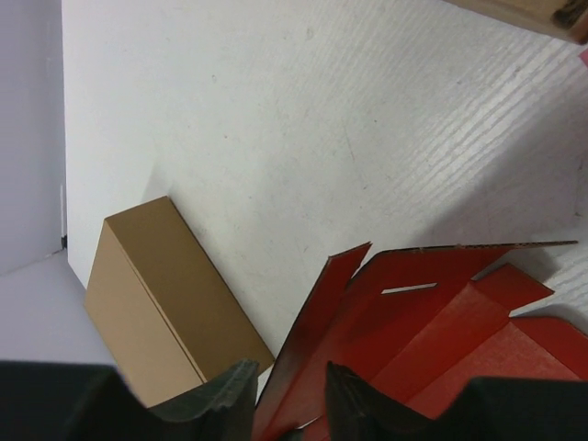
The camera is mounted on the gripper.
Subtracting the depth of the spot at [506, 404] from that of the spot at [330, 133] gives 168 millimetres.
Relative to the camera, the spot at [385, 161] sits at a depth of 186 millimetres.
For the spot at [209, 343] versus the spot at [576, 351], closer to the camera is the spot at [576, 351].
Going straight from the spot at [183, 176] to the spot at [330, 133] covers 184 millimetres.
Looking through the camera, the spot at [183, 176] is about 340 millimetres away.
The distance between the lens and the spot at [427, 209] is 180 millimetres.
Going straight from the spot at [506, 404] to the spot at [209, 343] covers 283 millimetres.
